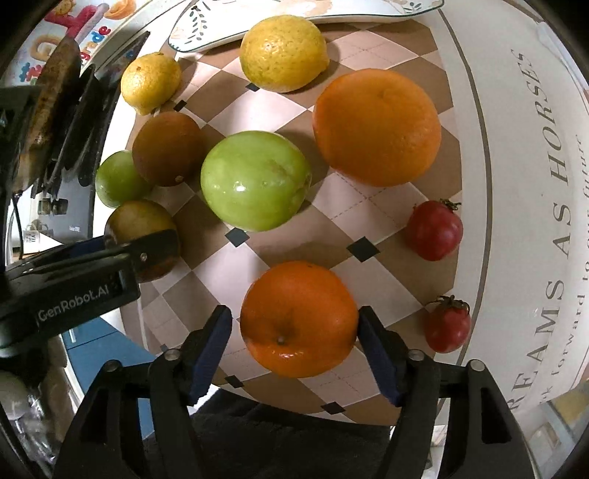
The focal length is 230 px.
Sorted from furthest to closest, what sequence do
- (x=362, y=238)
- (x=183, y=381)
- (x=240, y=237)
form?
(x=240, y=237) → (x=362, y=238) → (x=183, y=381)

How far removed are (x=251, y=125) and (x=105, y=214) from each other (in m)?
0.199

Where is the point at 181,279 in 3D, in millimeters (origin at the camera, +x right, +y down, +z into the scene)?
(-81, 21, 149)

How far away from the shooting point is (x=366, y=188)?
4.28 inches

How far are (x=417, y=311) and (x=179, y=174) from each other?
154mm

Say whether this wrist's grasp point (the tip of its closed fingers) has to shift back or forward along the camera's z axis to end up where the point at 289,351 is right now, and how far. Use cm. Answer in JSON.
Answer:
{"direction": "back", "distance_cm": 4.2}

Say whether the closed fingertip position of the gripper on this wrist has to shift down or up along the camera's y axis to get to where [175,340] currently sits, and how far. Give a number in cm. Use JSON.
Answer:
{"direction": "down", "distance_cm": 3.6}

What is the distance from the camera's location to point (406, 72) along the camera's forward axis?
9.4 centimetres

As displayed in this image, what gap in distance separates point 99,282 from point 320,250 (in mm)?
107

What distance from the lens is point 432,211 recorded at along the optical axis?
0.095 metres

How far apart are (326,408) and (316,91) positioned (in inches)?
7.85

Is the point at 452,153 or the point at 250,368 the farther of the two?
the point at 250,368

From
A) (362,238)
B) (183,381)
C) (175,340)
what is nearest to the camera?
(183,381)

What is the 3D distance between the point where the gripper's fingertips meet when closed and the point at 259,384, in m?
0.060

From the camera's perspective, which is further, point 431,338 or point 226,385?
point 226,385

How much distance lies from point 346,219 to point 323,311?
1.90 inches

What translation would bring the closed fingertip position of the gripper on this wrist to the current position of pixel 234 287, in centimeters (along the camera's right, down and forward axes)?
(-3.7, -1.4, 0.6)

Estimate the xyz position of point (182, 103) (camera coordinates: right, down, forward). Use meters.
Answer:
(-0.094, -0.124, 0.146)

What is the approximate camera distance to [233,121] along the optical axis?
0.427 feet

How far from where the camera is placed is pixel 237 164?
82 mm

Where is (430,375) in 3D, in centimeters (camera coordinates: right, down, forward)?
(4.6, 4.2, 5.7)

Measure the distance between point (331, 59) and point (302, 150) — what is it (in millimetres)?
72

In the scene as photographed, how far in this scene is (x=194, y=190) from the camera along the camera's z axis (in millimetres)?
142

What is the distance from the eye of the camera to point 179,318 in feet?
0.500

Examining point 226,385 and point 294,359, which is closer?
point 294,359

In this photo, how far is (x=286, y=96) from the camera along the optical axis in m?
0.118

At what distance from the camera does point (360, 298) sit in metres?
0.112
